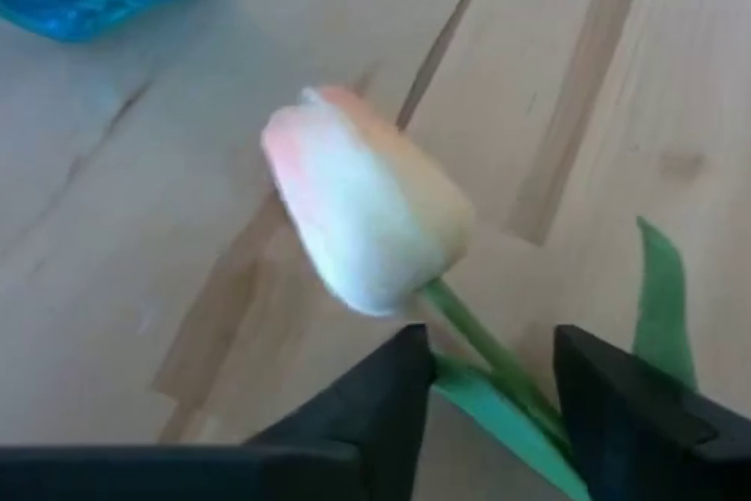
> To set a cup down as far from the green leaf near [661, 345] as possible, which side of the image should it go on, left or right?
Left.
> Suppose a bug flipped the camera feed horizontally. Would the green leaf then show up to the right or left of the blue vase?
Left.
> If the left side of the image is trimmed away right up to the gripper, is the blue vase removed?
Yes.
